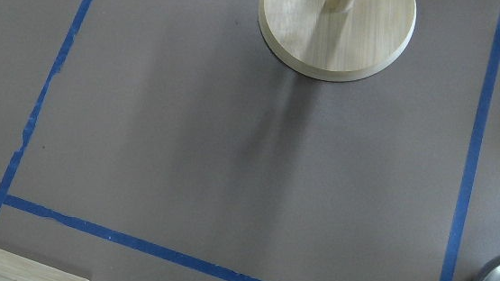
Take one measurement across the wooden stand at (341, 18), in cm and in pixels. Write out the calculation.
Real span: about 14.8 cm
Endpoints: (259, 18), (415, 18)
Span in the image = 415 - 259 = 156 px
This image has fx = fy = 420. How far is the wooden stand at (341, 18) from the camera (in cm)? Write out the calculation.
Depth = focal length * real span / span in the image = 420 * 14.8 / 156 = 39.8 cm
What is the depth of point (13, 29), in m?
0.425
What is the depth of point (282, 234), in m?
0.369
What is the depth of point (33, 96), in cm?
40.8
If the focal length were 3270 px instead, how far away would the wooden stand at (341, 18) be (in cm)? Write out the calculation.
Depth = focal length * real span / span in the image = 3270 * 14.8 / 156 = 310.2 cm
